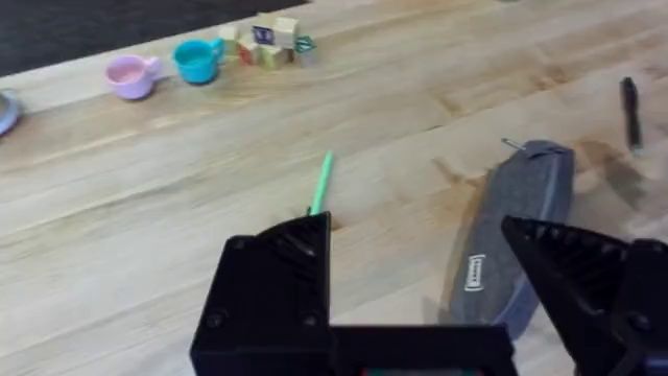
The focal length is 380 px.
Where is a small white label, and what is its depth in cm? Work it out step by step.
Position in the image: (474, 276)
Opposite edges: (473, 291), (475, 254)
Span in the image = sqrt((475 - 473)**2 + (291 - 254)**2) = 37 px
Real span ~ 3.6 cm
Depth = focal length * real span / span in the image = 380 * 3.6 / 37 = 37.0 cm
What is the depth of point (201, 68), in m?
0.530
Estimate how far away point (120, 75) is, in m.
0.528
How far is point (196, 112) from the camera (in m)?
0.532
